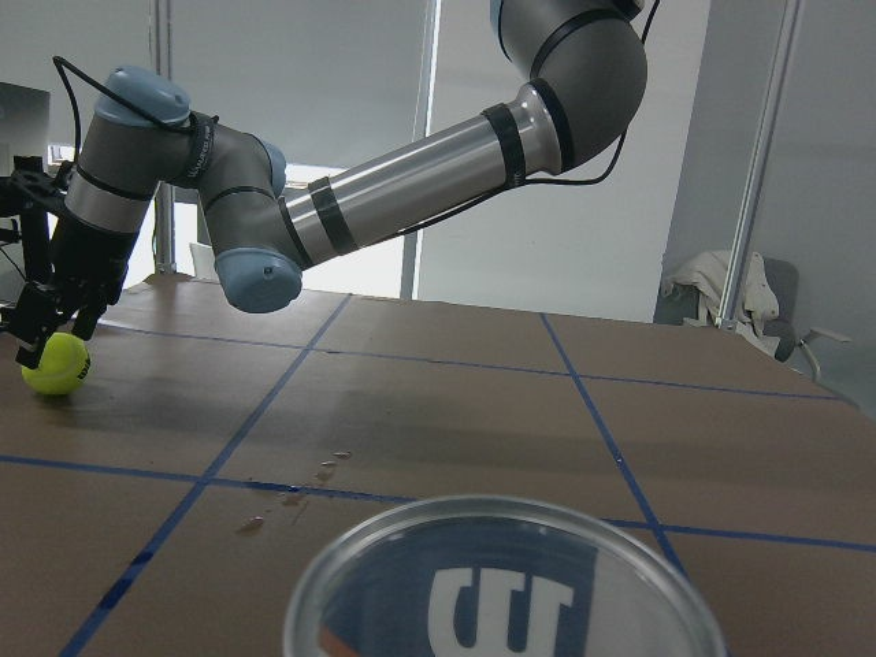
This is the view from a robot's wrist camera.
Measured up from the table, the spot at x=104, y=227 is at one hundred ninety-eight millimetres.
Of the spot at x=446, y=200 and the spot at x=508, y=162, the spot at x=446, y=200 is lower.
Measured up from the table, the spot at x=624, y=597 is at zero millimetres.
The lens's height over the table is two hundred ninety-five millimetres.
